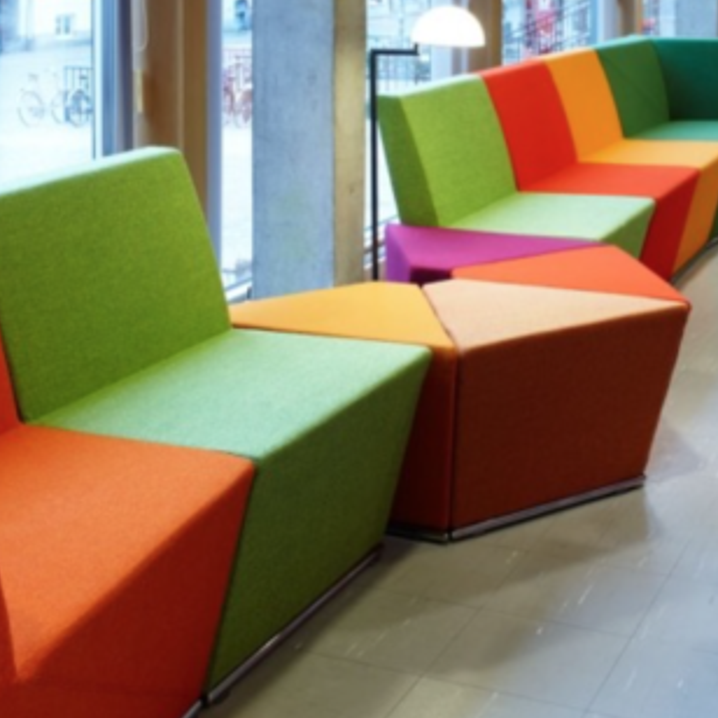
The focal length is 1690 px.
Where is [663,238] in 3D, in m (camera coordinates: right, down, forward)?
(1.26, -0.50, 7.01)

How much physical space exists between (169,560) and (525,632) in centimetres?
111

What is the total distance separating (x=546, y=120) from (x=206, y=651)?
184 inches

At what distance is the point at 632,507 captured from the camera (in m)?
4.52

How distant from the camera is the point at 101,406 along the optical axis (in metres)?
3.64

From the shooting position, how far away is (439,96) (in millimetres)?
6201

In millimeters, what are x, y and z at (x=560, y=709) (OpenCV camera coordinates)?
(394, 685, 3358)

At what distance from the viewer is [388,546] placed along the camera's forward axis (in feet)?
13.8

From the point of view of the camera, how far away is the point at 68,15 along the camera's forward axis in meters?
5.62

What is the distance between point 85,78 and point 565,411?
2322 mm

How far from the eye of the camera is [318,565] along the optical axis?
371 centimetres

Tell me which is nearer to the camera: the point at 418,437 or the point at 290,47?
the point at 418,437

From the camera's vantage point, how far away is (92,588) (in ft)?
8.72

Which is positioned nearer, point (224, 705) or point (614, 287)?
point (224, 705)

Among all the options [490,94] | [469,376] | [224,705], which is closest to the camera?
[224,705]

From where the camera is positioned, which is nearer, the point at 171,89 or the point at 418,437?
the point at 418,437

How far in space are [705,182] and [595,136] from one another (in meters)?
0.69

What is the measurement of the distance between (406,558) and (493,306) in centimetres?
73

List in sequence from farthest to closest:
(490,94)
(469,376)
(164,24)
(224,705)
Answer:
(490,94) > (164,24) > (469,376) > (224,705)

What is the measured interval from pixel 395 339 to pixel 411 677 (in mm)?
925

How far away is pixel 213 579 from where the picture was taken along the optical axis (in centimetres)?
312

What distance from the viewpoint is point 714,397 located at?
560 centimetres

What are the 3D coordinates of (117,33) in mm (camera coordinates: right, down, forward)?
(-828, -1115, 5735)
